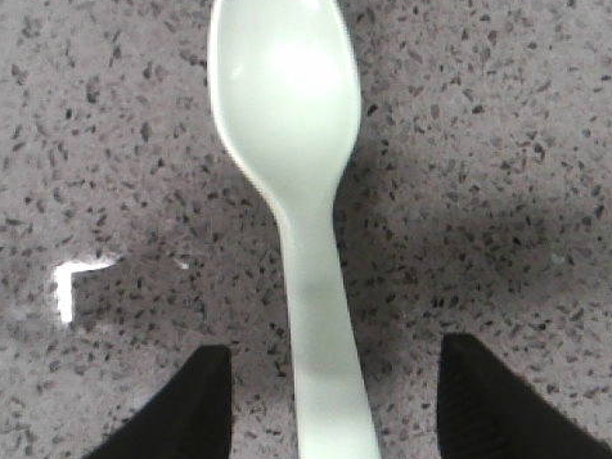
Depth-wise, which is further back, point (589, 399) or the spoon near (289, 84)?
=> Point (589, 399)
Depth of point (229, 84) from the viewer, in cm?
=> 14.0 cm
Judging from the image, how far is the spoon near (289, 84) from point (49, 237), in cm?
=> 6.6 cm
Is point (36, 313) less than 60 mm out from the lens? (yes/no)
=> No
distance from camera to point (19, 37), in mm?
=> 143 mm
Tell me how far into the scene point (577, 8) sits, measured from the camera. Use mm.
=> 145 mm
